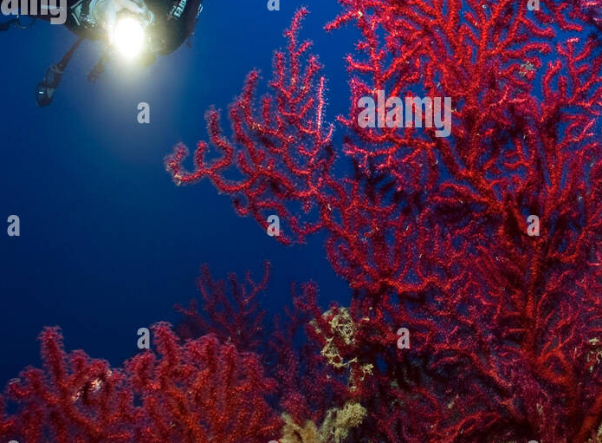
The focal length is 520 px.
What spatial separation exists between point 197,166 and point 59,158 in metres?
55.5

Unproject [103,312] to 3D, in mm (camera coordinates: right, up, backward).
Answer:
(-16342, -7442, -50558)

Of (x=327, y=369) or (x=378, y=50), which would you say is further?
(x=327, y=369)

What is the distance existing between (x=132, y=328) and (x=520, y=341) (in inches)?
1890

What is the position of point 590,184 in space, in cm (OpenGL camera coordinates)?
(231, 28, -384)

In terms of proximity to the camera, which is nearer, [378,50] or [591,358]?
[378,50]

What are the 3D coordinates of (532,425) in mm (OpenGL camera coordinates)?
(1774, -1558, -3957)

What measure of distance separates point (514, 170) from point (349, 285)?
157 cm

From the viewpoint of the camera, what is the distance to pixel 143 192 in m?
57.8

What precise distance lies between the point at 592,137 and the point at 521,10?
1.15 metres

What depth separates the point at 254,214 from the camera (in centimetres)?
417

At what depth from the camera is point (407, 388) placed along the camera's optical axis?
4469 mm

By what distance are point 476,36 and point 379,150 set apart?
3.78 feet

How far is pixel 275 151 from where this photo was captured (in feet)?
13.3

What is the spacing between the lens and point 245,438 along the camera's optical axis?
13.6 feet

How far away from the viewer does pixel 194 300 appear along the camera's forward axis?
8.15 m

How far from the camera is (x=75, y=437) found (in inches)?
147

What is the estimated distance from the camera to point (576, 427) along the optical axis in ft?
13.6

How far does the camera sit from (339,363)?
185 inches

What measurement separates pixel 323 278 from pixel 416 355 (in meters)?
44.9
